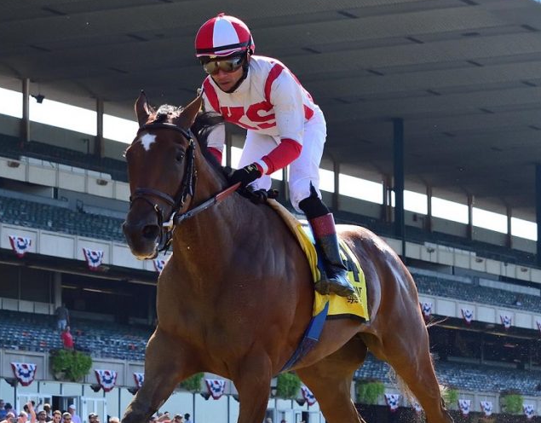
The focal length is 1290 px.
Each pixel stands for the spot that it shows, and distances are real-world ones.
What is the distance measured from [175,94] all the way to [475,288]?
14.1 metres

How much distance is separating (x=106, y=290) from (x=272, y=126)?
3410 cm

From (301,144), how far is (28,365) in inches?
959

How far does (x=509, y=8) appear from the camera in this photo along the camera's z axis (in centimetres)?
3641

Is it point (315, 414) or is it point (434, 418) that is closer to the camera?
point (434, 418)

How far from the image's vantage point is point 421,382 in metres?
8.57

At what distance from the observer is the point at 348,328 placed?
7.59 m

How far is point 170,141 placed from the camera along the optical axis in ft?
20.2

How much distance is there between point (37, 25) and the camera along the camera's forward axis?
38.1 m

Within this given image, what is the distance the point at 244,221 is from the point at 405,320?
6.97 ft

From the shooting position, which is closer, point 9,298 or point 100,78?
point 9,298

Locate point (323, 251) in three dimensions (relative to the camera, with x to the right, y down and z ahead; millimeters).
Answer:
(300, 225, 7341)

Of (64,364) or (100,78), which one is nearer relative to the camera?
(64,364)

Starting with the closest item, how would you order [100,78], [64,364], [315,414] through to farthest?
[64,364] → [315,414] → [100,78]

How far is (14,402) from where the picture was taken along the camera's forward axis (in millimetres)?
30455

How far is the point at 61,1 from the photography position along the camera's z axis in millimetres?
35669

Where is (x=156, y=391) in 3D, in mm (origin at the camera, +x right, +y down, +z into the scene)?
(-557, 879, 6281)

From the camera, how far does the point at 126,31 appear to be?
3846cm

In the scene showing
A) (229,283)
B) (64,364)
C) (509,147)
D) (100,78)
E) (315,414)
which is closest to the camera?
(229,283)

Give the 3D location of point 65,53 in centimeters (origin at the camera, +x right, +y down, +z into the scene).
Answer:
(-651, -501, 4111)

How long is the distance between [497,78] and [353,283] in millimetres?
36237

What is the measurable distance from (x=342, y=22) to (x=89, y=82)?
11.1 metres

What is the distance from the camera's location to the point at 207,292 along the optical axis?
644cm
